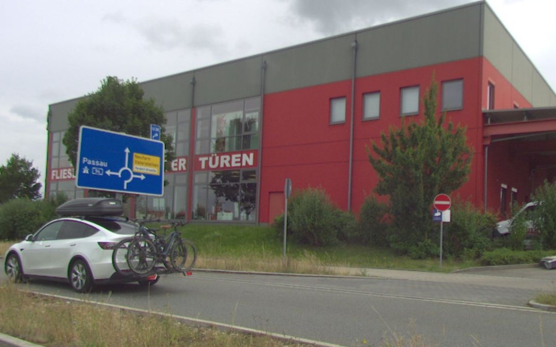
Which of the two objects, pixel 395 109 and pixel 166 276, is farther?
pixel 395 109

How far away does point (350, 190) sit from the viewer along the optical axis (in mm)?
27820

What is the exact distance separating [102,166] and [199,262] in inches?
448

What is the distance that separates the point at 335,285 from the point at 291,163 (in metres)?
18.5

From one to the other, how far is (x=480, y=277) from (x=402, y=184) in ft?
16.2

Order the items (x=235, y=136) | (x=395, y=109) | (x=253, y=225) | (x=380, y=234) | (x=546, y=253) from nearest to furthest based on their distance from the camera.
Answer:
(x=546, y=253) < (x=380, y=234) < (x=395, y=109) < (x=253, y=225) < (x=235, y=136)

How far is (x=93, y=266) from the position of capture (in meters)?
10.6

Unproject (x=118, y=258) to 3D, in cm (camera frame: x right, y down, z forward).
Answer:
(-316, 164, 1014)

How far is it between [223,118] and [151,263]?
26.0 metres

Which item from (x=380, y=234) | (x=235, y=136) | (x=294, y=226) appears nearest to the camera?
(x=380, y=234)

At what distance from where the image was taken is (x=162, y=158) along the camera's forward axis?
22.1m

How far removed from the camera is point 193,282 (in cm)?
997

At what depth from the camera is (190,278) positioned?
32.3 feet

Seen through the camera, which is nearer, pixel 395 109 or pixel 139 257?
pixel 139 257

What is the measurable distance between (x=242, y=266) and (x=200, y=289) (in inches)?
165

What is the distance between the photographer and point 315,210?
21981 mm

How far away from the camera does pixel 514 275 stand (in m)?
15.9

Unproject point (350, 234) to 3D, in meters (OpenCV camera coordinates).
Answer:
(3.21, 2.63, 22.37)

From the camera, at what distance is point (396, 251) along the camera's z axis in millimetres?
20017

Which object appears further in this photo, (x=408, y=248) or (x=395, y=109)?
(x=395, y=109)

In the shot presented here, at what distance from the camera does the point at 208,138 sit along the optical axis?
35.6 meters

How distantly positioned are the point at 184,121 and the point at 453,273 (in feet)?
107

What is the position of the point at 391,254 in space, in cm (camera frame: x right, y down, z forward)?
(466, 323, 2053)
